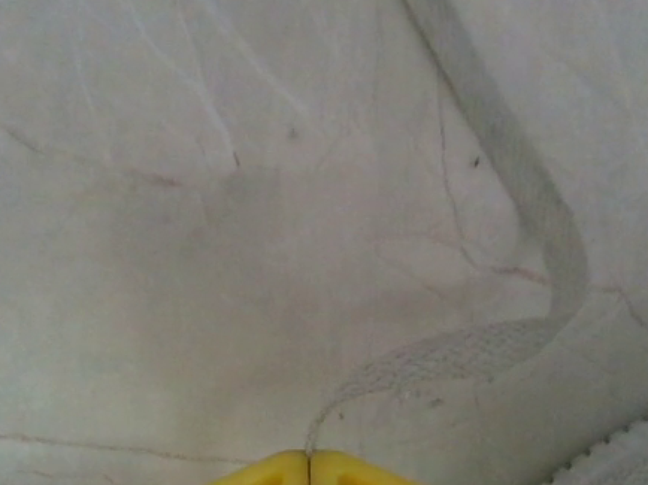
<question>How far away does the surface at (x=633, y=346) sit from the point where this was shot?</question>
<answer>I'd estimate 12.3 centimetres.</answer>
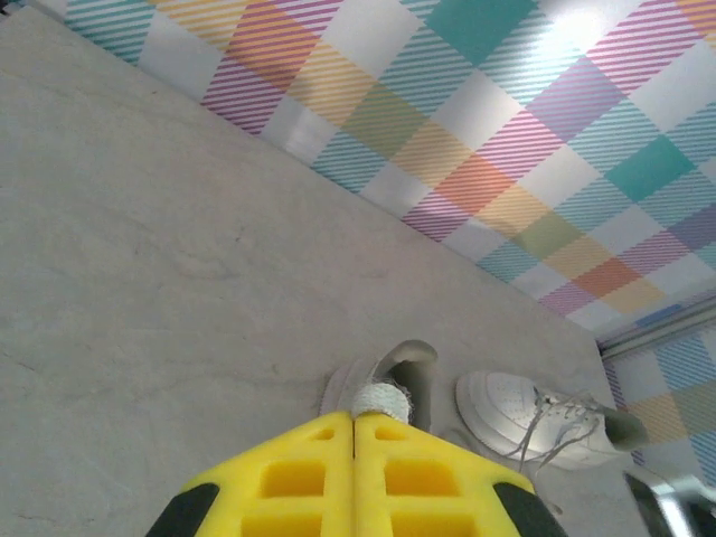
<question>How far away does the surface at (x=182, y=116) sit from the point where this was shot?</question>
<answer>I'd estimate 55.9 centimetres.</answer>
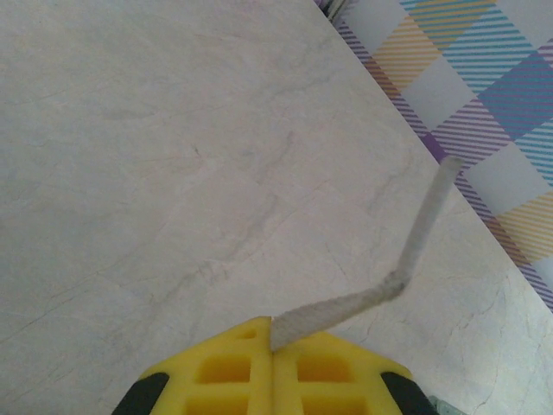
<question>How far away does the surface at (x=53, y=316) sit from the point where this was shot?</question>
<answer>I'd estimate 20.4 centimetres.</answer>
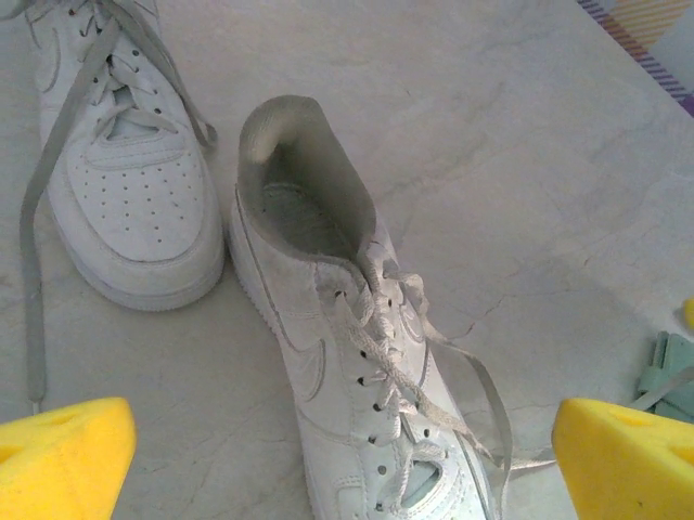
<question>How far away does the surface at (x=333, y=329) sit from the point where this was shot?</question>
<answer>I'd estimate 18.7 centimetres.</answer>
